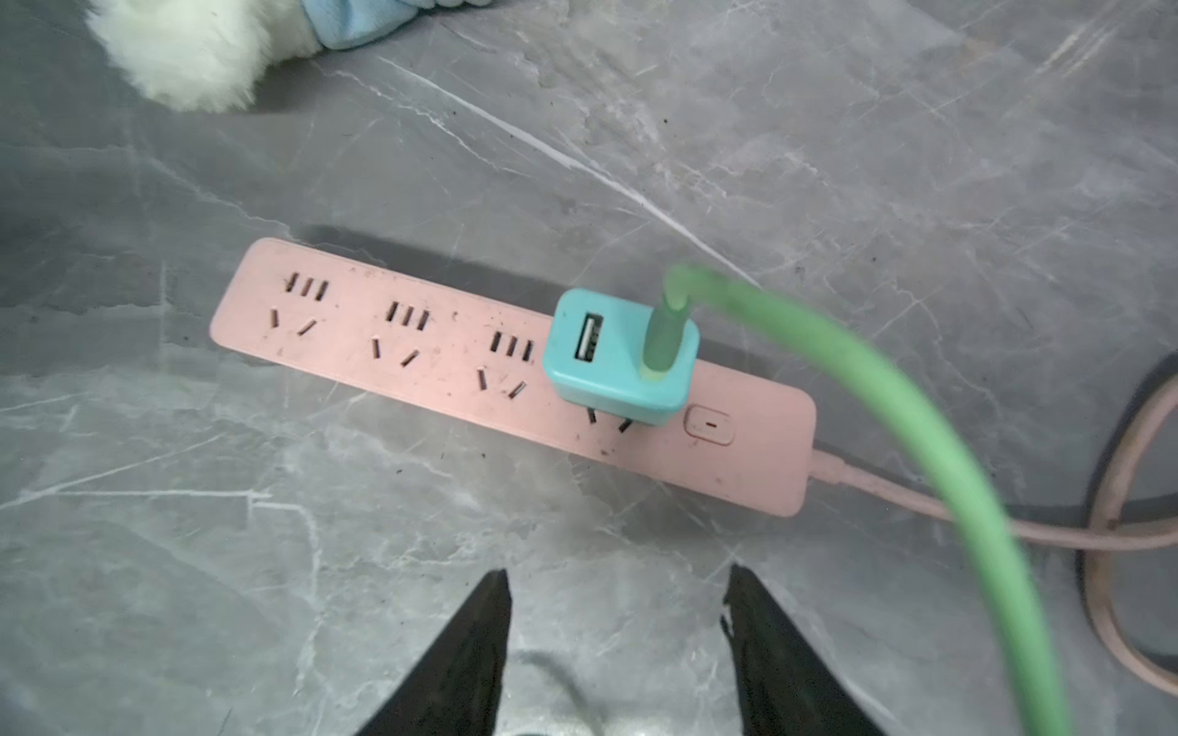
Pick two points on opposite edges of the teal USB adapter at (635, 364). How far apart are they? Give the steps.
Physical size ≈ 3.8 cm
Opposite edges: (548, 340), (690, 379)
Apparent size = sqrt((690 - 548)^2 + (379 - 340)^2) = 147 px
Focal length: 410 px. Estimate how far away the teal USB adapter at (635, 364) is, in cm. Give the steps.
Depth = focal length * physical size / apparent size = 410 * 3.8 / 147 = 10.6 cm
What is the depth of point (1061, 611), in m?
0.162
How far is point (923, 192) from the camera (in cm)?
20.4
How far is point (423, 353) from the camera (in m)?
0.152
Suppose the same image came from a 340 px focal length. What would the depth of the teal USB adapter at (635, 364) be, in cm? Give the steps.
Depth = focal length * physical size / apparent size = 340 * 3.8 / 147 = 8.8 cm
